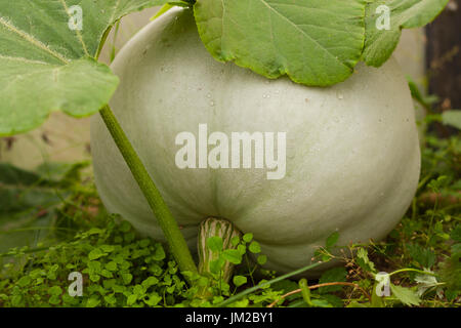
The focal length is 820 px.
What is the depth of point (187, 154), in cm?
92.6
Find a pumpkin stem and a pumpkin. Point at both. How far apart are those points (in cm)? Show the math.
Pumpkin stem: at (151, 193), depth ≈ 88.1 cm
Pumpkin: at (233, 97), depth ≈ 91.5 cm
Gap across the image ≈ 13.7 cm
Depth gap = 91.5 − 88.1 = 3.4 cm
Straight-line distance = √(gap across the image² + depth gap²) = √(13.7² + 3.4²) = 14.1 cm
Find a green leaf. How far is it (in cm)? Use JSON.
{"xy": [405, 295], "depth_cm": 81.9}
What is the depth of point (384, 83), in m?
0.957
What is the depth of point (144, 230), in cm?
102.8
